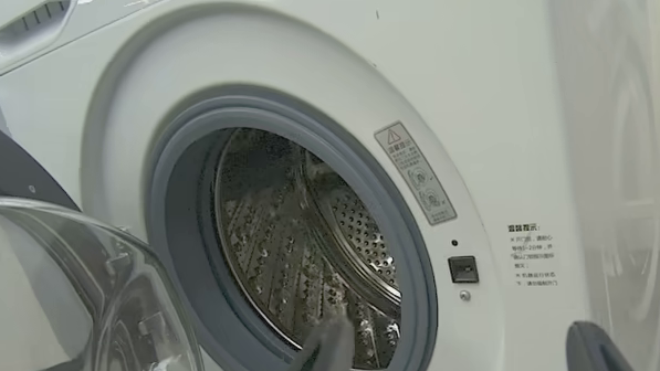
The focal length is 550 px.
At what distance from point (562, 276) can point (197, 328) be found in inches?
14.94

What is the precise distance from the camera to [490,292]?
37.7 centimetres

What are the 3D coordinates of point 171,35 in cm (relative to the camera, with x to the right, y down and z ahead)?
(-12.3, -11.9, 48.4)

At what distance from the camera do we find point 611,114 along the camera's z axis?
15.61 inches

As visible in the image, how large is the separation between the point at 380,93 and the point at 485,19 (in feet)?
0.30

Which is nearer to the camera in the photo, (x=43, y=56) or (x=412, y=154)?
(x=412, y=154)

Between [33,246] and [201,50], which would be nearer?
[33,246]

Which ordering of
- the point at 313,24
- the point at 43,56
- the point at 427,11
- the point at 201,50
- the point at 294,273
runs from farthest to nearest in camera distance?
the point at 294,273 > the point at 43,56 > the point at 201,50 > the point at 313,24 > the point at 427,11

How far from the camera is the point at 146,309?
0.43 metres

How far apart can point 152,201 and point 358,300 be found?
0.936ft

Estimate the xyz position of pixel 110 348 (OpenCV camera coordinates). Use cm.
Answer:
(-14.7, 11.1, 39.3)

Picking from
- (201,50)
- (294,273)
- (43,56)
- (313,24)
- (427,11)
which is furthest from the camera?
(294,273)

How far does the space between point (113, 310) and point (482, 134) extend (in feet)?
0.92

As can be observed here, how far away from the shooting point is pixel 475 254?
376 millimetres

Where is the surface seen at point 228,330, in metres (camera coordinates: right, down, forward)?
(-0.106, 0.154, 0.598)

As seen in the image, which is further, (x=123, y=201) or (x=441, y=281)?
(x=123, y=201)

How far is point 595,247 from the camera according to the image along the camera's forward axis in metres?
0.34

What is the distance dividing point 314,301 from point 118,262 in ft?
0.96

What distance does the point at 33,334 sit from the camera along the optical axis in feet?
1.18

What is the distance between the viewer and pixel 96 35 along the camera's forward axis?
53.6 centimetres

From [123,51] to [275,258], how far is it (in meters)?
0.27

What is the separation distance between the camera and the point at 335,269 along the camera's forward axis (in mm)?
709

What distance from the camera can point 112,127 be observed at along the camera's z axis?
1.861 ft
